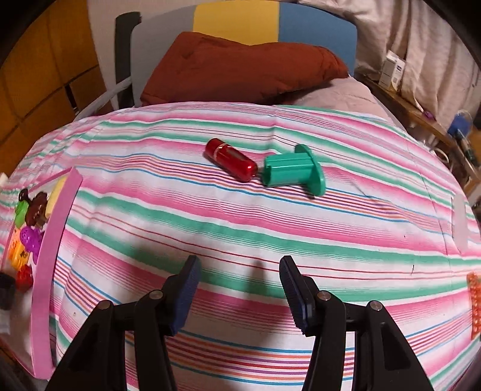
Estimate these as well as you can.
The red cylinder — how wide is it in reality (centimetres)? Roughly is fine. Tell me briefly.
To grasp the red cylinder, the gripper must open about 3 centimetres.
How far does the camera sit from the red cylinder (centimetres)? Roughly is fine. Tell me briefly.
The estimated depth of the red cylinder from the camera is 20 centimetres.
